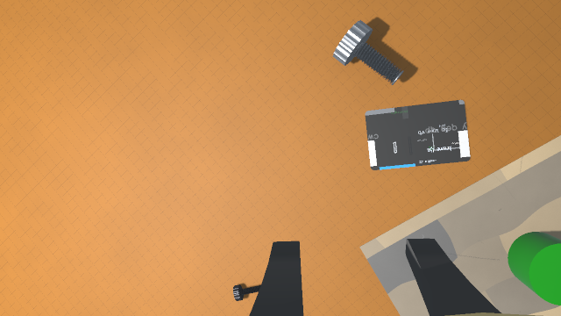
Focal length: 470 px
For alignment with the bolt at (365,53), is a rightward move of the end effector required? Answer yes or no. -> Yes
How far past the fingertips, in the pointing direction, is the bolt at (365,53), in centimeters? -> 30.1 centimeters
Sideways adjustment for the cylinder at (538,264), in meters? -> 0.173 meters right
